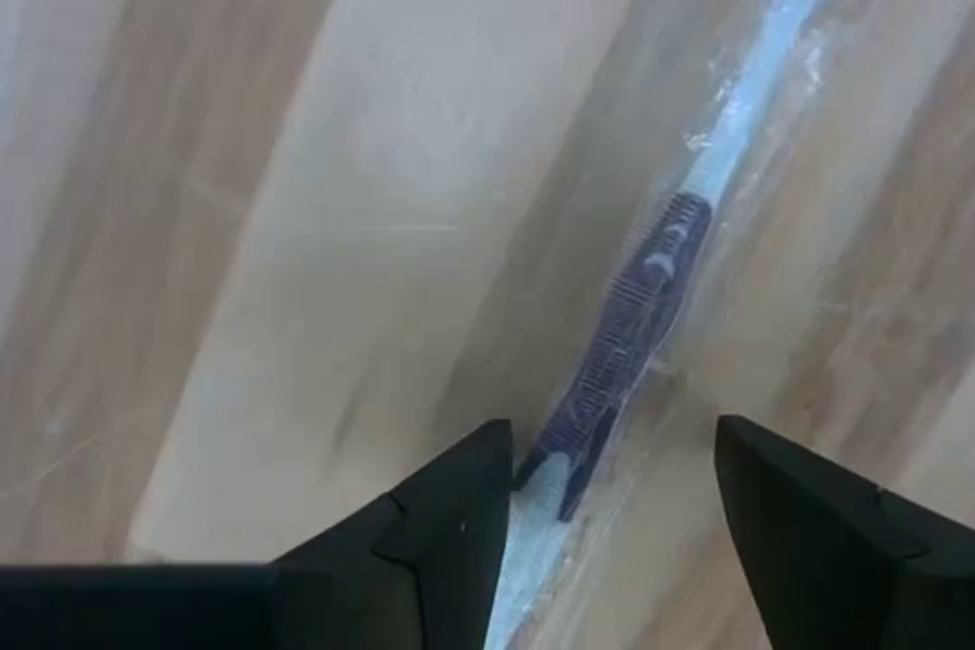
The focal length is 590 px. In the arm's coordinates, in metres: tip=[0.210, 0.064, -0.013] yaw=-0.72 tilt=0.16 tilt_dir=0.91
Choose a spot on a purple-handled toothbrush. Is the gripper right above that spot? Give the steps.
Purple-handled toothbrush: pixel (627, 343)
Spot straight below the gripper: (619, 425)
Error right in the picture ≈ 0.001 m
Error up in the picture ≈ 0.017 m
Picture right, in the arm's axes = (cos(yaw), sin(yaw)) = (cos(-0.72), sin(-0.72)) = (0.752, -0.659)
Picture up, in the arm's axes = (-sin(yaw), cos(yaw)) = (0.659, 0.752)
Move = error right × picture right + error up × picture up = 0.001 × (0.752, -0.659) + 0.017 × (0.659, 0.752) = (0.012, 0.012) m
Goal = tip + move = (0.210, 0.064) + (0.012, 0.012) = (0.222, 0.076) m
Distance to move = √(0.012² + 0.012²) = 0.017 m
Lined up (within 0.02 m)? 0.017 < 0.02, so yes
